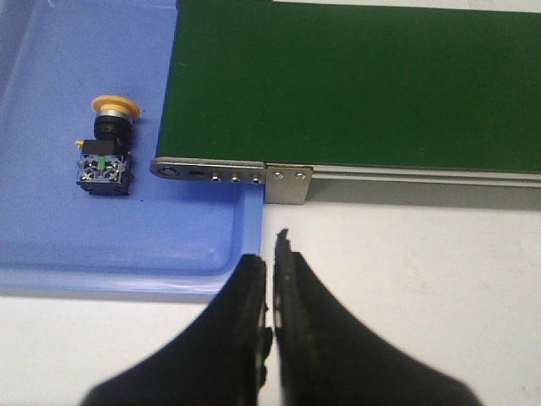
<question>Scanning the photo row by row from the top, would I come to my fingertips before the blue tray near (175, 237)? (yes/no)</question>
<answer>no</answer>
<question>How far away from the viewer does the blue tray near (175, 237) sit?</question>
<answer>0.332 meters</answer>
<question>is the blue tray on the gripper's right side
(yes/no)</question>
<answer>no</answer>
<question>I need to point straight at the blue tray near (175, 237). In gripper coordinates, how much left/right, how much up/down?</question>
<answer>0.073 meters to the left, then 0.083 meters down</answer>
